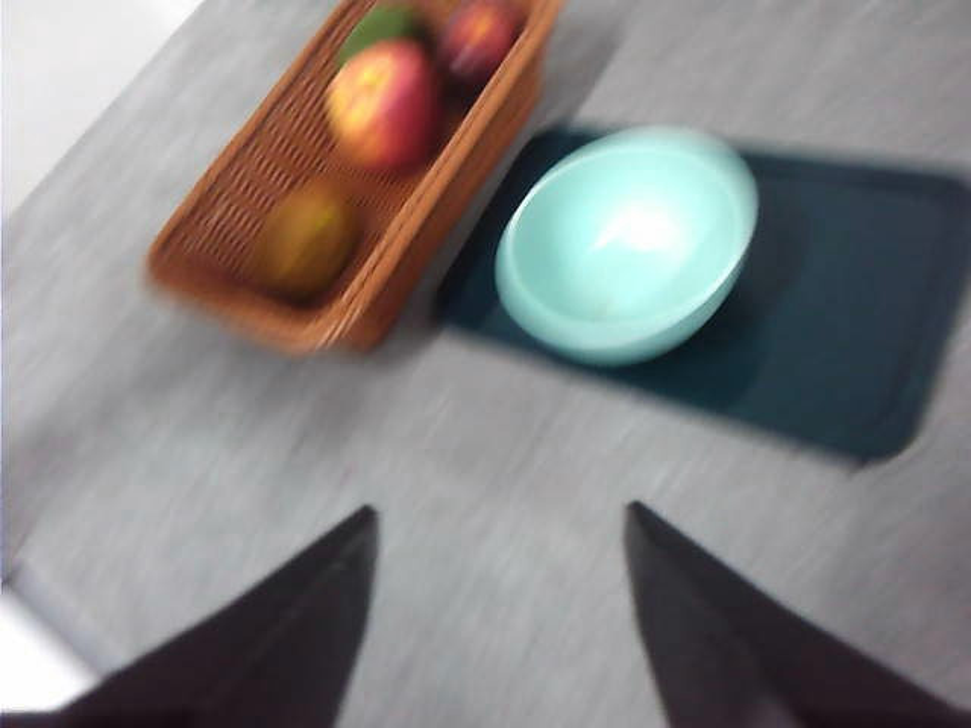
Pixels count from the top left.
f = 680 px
[INFO] forward reach from fingertips to the red-and-yellow apple: 36.4 centimeters
[INFO] Image vertical correction to aim the fingers at the red-and-yellow apple: Up
[INFO] TCP to the golden fruit along tool axis: 32.6 centimeters
[INFO] the red-and-yellow apple side relative to gripper (left/right): Left
[INFO] lateral move to align with the golden fruit: 11.9 centimeters to the left
